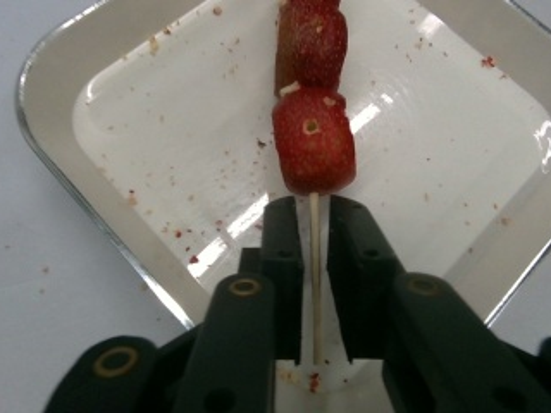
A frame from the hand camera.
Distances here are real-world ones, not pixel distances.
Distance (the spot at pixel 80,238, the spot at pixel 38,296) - 0.02 metres
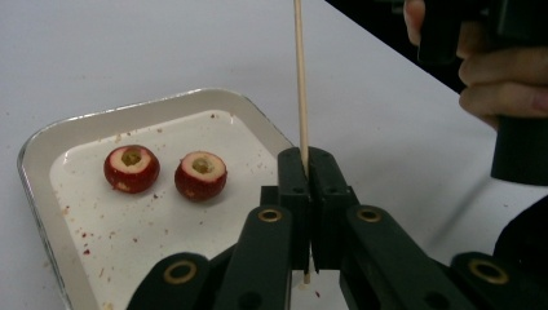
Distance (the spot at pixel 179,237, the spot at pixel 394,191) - 0.17 metres
